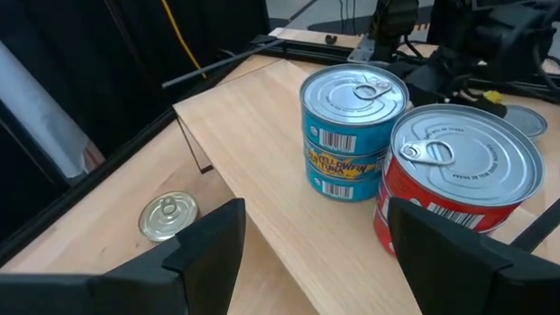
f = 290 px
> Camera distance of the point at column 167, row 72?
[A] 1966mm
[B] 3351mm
[A] 1966mm
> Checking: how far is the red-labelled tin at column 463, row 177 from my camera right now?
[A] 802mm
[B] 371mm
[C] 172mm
[C] 172mm
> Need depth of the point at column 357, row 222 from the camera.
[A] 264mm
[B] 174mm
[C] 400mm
[A] 264mm
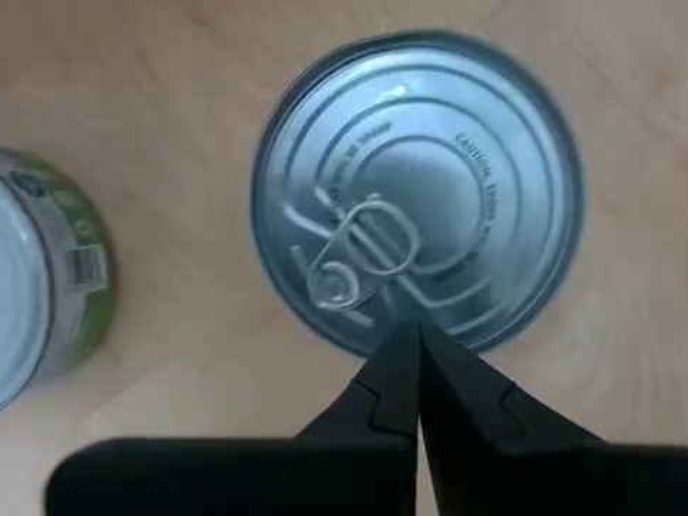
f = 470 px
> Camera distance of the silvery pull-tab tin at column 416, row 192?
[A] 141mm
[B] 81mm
[A] 141mm
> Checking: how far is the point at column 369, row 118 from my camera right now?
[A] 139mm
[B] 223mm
[A] 139mm
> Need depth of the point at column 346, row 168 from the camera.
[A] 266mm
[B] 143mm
[B] 143mm
